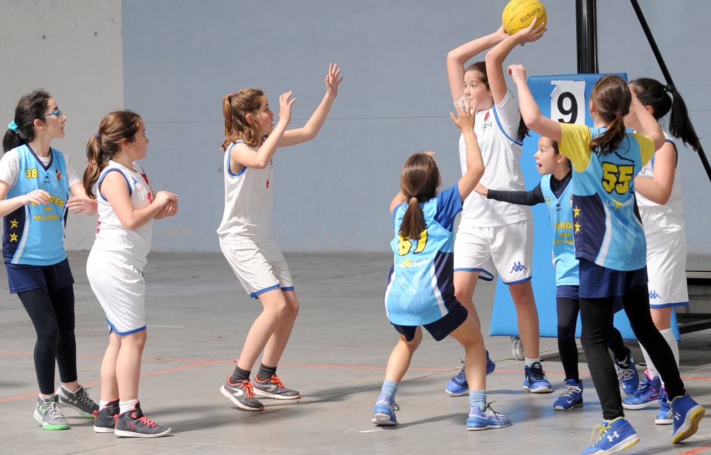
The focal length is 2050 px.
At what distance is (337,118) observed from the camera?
105 feet

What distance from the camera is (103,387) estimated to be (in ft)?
33.5

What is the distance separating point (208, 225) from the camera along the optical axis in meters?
33.7

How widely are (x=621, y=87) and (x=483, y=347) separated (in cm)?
163

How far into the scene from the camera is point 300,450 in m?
9.28

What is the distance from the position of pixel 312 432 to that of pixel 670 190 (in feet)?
6.87

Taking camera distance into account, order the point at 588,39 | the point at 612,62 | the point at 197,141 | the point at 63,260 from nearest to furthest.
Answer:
the point at 63,260, the point at 588,39, the point at 612,62, the point at 197,141

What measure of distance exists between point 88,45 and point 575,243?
26781 mm

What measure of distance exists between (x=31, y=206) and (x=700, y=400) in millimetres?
3661

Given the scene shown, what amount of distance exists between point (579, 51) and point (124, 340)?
4.72 m

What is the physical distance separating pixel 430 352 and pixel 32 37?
22.6m

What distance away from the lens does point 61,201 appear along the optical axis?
1079cm

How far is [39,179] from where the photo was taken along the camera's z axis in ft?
35.1

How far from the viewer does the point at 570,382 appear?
10755mm

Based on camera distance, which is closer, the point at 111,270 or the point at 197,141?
the point at 111,270

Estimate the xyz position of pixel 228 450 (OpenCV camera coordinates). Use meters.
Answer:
(-0.58, 1.02, 9.38)

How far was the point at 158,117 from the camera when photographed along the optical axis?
34.2 metres

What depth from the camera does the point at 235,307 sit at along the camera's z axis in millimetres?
20369

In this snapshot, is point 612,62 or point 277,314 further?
point 612,62

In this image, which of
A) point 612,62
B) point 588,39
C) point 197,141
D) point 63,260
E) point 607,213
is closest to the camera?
point 607,213

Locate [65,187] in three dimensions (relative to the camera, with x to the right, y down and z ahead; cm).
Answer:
(-154, -21, 1090)

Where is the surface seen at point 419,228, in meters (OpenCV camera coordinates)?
(0.30, 0.01, 9.69)
